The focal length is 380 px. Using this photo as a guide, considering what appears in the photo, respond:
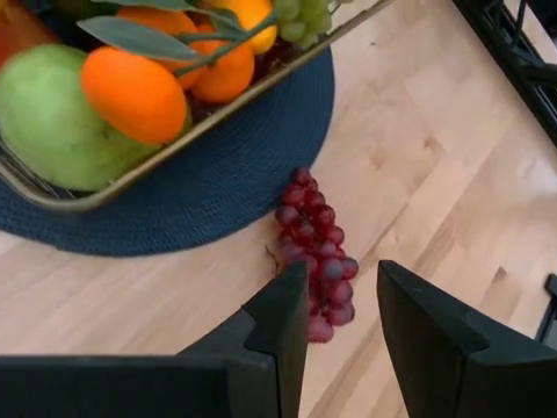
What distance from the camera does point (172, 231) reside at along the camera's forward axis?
286mm

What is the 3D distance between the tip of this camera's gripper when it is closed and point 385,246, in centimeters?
27.1

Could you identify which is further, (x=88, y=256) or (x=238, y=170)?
(x=238, y=170)

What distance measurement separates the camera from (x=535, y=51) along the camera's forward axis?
0.520m

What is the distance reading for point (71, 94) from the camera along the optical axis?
0.178m

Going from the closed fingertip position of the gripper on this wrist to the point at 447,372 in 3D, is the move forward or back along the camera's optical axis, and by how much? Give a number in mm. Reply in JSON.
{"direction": "back", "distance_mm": 47}

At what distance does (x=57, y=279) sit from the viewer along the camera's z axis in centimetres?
25.3

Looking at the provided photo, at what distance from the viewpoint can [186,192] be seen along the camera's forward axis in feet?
0.977

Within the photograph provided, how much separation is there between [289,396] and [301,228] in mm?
219

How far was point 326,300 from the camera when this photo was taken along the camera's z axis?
0.913ft

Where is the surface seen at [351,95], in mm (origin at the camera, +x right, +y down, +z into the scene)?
(77, -119, 392)

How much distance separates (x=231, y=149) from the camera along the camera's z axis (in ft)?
1.055

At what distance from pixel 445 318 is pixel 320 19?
9.45 inches

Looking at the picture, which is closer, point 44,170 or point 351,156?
point 44,170

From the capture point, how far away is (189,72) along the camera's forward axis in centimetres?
18.6

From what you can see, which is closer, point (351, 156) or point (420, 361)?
point (420, 361)

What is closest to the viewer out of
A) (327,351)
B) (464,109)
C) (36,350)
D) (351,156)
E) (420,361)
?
(420,361)

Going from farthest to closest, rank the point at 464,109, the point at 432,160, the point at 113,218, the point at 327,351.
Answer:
the point at 464,109
the point at 432,160
the point at 327,351
the point at 113,218

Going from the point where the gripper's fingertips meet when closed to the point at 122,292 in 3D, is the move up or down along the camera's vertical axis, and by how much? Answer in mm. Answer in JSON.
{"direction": "down", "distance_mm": 37}

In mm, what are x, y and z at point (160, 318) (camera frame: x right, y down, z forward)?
(-82, 77, 271)

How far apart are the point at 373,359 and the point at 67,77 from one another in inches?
12.02

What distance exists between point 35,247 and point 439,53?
480mm

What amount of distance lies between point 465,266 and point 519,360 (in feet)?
1.304

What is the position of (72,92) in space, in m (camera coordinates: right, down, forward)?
(-0.094, -0.053, 0.179)

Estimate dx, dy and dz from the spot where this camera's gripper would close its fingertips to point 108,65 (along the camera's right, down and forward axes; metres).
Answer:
(-0.083, -0.075, 0.041)

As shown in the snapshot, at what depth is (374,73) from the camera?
0.414 m

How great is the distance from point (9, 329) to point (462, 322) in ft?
0.872
